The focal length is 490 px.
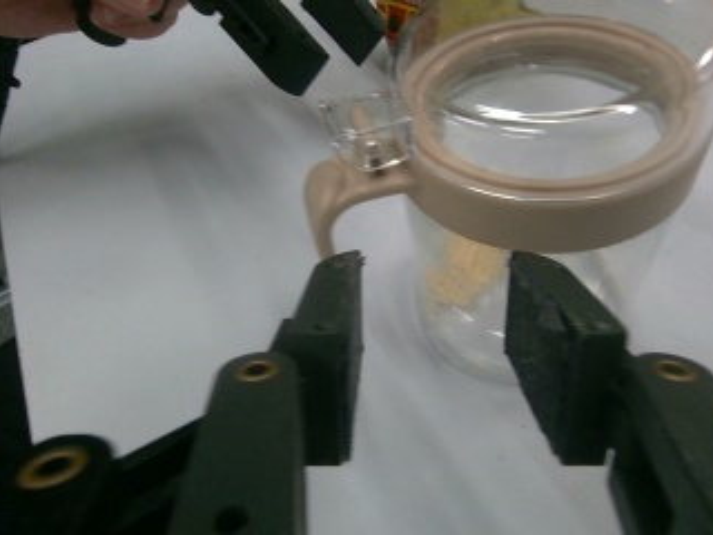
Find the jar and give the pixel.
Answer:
(562,190)

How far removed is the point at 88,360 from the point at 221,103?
185 millimetres

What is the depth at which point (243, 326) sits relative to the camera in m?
0.21

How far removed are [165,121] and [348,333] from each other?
298 mm

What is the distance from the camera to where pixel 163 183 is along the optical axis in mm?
286

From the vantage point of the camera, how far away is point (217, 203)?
10.47 inches

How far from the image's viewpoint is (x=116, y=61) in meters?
0.39

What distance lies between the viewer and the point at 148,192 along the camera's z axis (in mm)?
283

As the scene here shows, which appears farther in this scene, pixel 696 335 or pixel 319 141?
pixel 319 141

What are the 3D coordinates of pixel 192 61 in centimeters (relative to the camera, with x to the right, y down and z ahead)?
(-12.0, -15.3, 36.9)

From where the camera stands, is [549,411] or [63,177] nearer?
[549,411]

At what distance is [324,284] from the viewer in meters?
0.09

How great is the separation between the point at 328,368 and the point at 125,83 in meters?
0.37

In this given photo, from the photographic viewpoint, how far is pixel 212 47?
1.242 ft

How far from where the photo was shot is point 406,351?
18.8 centimetres

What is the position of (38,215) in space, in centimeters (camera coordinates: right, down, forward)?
(-18.0, -3.0, 29.1)

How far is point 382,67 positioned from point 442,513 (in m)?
0.27

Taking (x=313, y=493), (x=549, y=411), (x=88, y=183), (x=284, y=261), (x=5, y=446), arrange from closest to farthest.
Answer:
(x=549, y=411) → (x=313, y=493) → (x=284, y=261) → (x=5, y=446) → (x=88, y=183)
